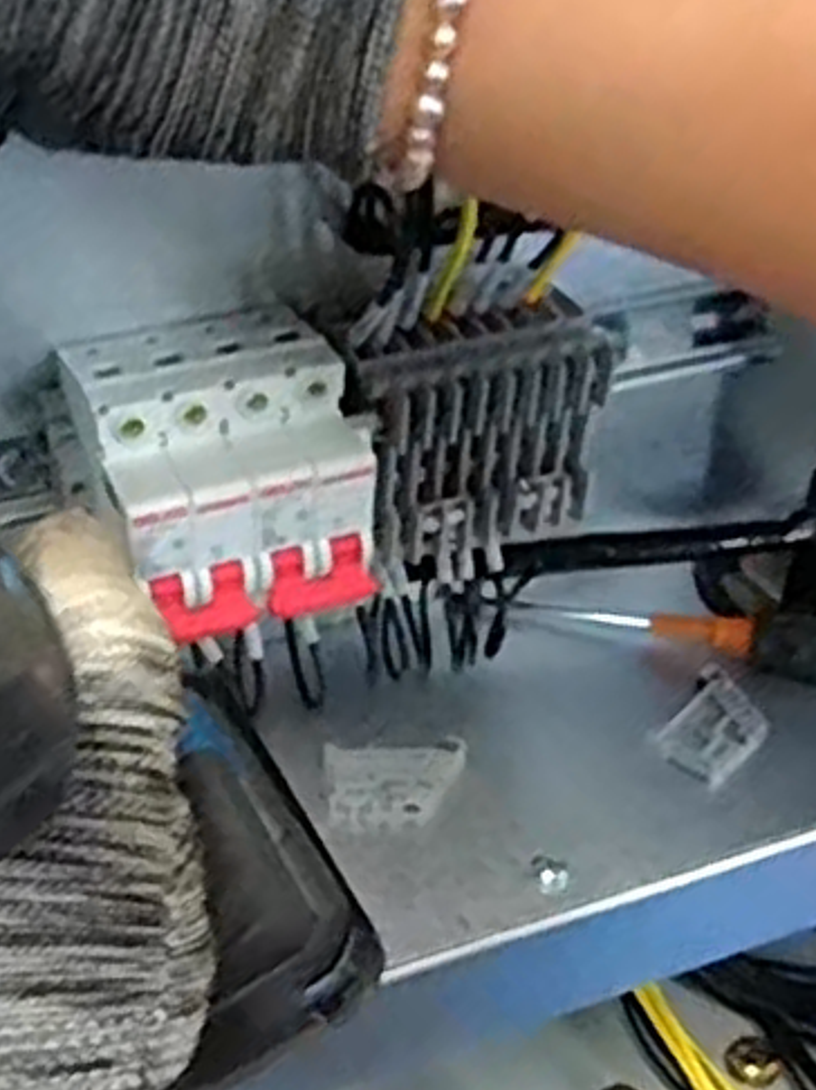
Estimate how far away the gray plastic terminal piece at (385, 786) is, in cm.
42.4
